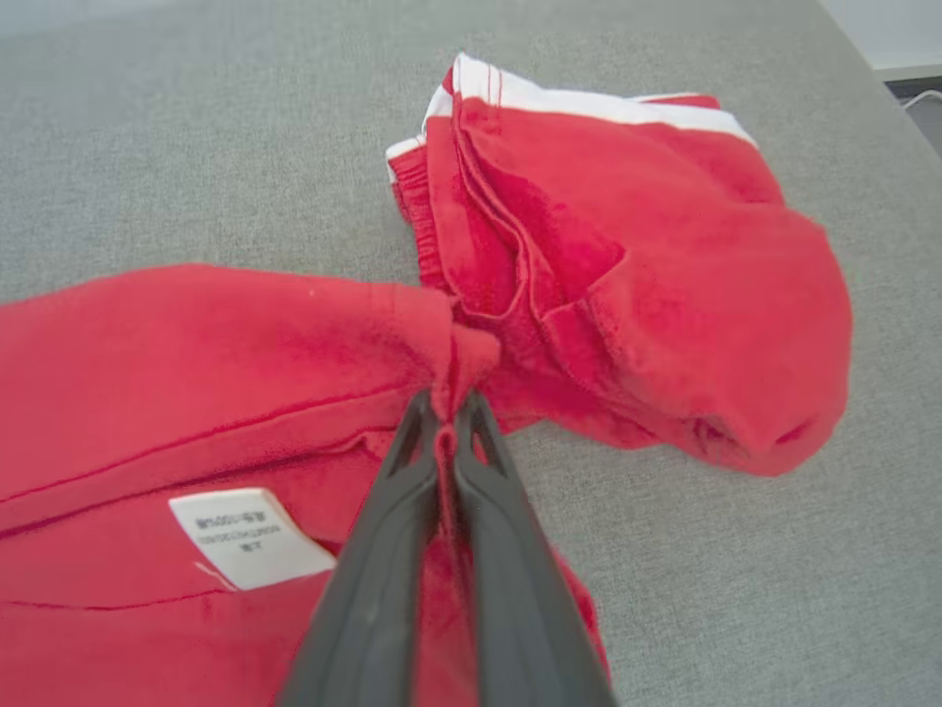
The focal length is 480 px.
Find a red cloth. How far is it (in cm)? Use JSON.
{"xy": [615, 246], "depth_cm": 13.8}
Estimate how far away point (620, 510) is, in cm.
17.1
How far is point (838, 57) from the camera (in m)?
0.269
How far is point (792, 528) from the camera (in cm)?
16.9
